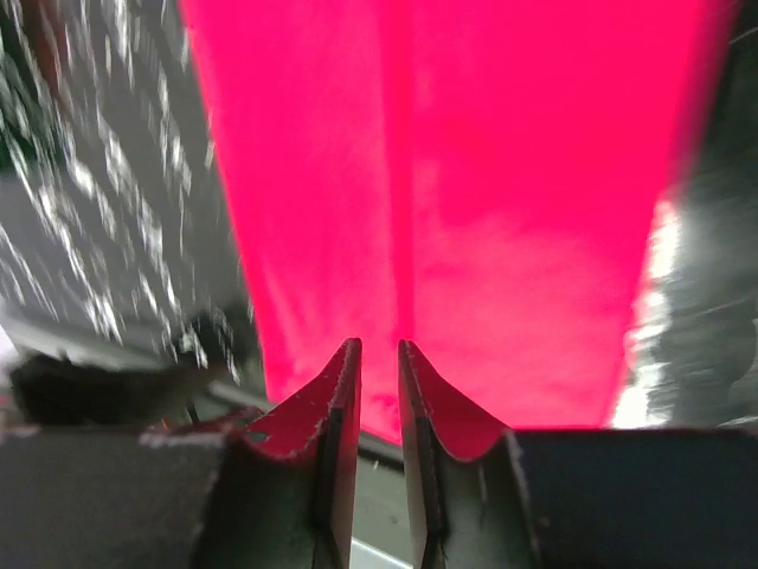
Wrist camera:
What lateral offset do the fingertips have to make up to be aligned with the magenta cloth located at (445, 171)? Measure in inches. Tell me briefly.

Just about 1.2 inches right.

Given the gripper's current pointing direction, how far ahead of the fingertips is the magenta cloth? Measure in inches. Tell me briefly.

Close to 3.9 inches.

